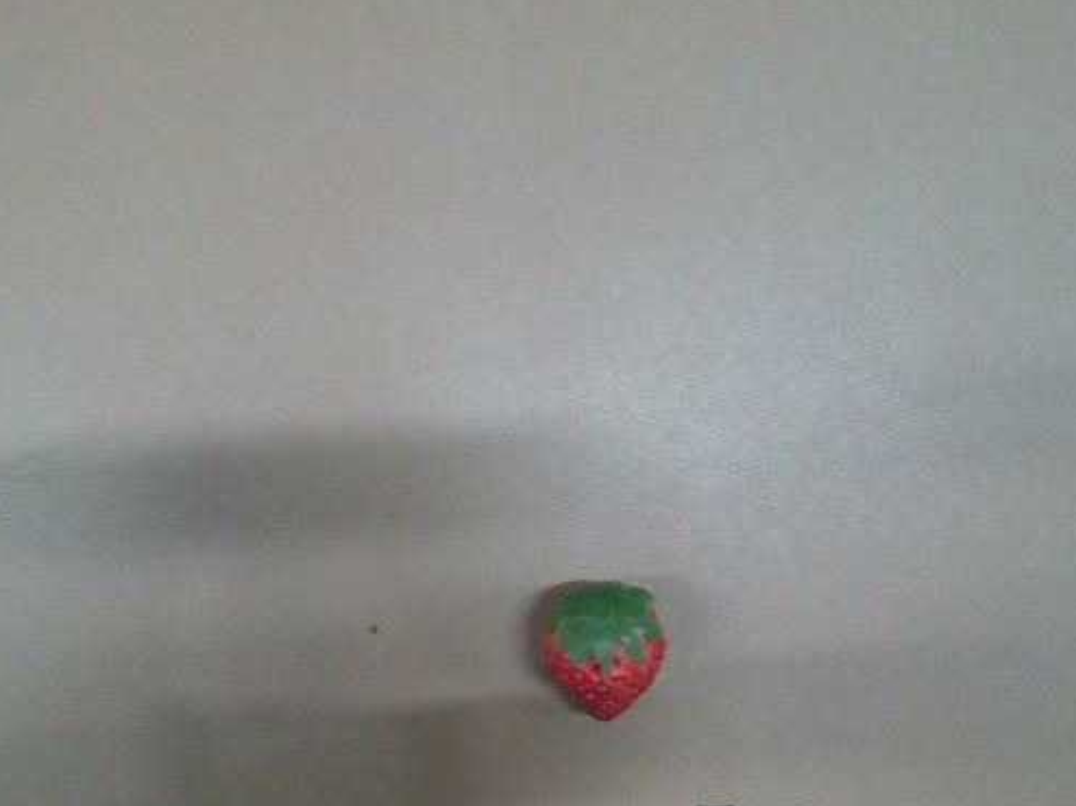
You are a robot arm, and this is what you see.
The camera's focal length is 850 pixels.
Query: Can I get the width of the red strawberry at (602,643)?
Result: About 0.034 m across.
Query: What distance separates the red strawberry at (602,643) from the camera?
Result: Maybe 0.216 m.
